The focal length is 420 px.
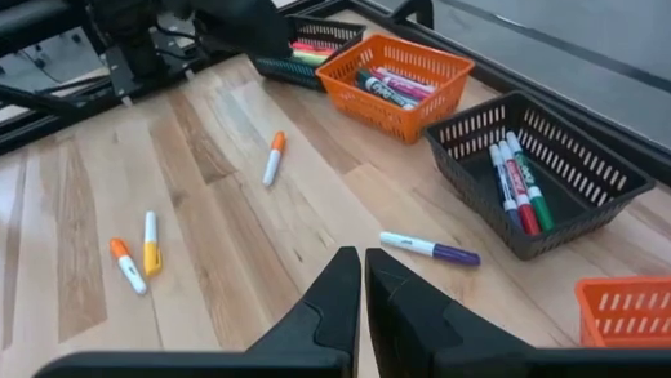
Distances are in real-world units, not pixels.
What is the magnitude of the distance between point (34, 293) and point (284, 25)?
370 millimetres

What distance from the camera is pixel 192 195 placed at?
0.48 m

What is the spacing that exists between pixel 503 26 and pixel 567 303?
91.39 inches

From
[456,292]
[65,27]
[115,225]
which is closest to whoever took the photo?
[456,292]

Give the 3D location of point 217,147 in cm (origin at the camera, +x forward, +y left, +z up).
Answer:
(53.2, 15.2, 5.3)

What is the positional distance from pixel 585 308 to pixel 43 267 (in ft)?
1.64

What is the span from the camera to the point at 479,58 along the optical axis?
53.8 centimetres

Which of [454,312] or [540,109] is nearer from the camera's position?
[454,312]

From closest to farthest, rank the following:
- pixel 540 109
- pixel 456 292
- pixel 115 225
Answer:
1. pixel 456 292
2. pixel 540 109
3. pixel 115 225

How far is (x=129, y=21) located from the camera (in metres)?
0.59

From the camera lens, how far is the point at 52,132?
0.63m

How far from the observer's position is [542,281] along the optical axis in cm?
33.2

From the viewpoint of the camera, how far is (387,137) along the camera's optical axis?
1.598 ft

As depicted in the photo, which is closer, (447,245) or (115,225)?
(447,245)

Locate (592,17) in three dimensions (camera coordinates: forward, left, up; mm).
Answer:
(2196, -1331, 889)

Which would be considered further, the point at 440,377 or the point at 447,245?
the point at 447,245

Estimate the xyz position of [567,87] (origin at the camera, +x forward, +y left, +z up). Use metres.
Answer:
(1.840, -1.003, 0.442)

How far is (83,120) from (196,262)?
0.40 metres

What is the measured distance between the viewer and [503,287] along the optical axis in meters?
0.34

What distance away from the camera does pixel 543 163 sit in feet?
1.33

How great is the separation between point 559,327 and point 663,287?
2.82 inches

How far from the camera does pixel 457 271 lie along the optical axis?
352mm

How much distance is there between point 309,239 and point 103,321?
204 mm
